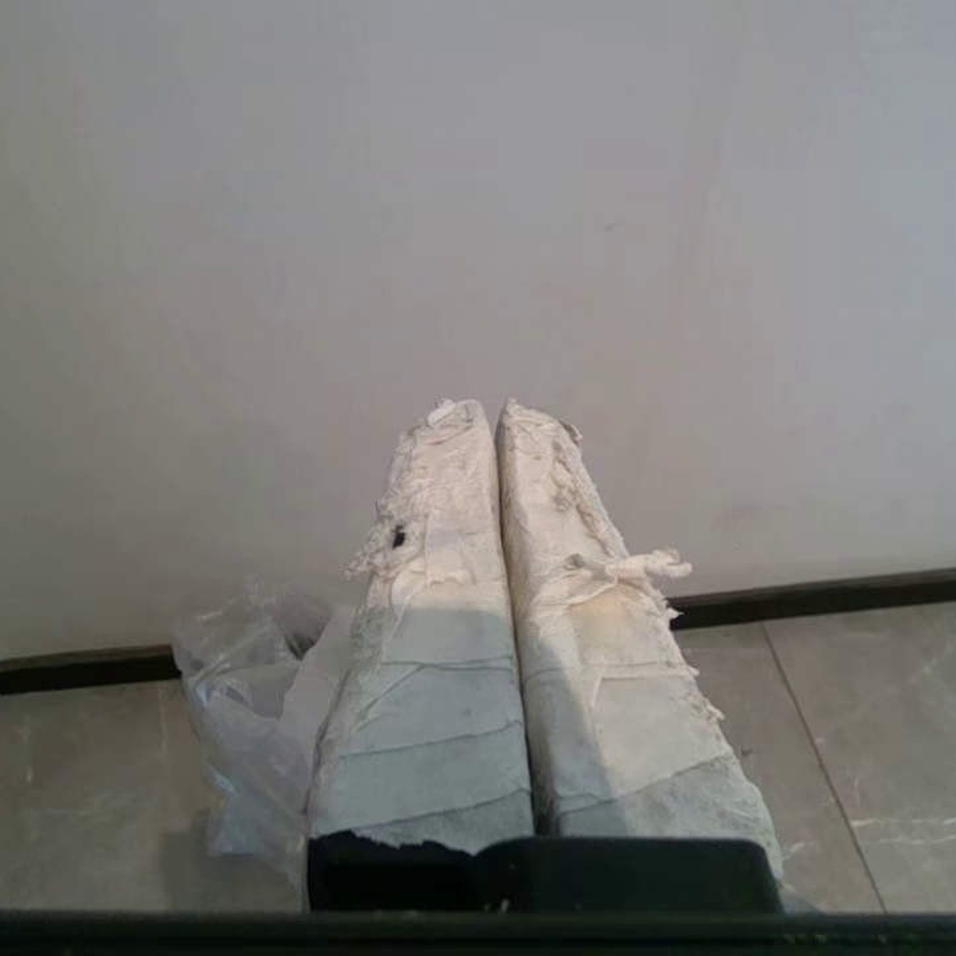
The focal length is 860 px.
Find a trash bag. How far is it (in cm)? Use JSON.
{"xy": [262, 648], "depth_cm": 67.1}
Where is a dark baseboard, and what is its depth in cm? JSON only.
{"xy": [61, 672], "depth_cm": 88.5}
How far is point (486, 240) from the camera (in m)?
0.568
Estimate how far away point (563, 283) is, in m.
0.599
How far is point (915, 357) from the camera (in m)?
0.678
